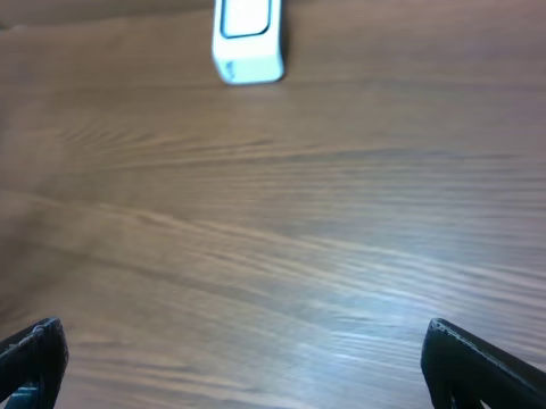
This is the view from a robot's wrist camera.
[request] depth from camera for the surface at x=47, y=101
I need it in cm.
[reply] Approximately 63.9 cm
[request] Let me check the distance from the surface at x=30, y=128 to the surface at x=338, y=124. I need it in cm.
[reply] Approximately 53.9 cm
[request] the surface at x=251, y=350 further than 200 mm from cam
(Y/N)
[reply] Y
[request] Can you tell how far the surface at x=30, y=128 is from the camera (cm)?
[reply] Approximately 62.1 cm
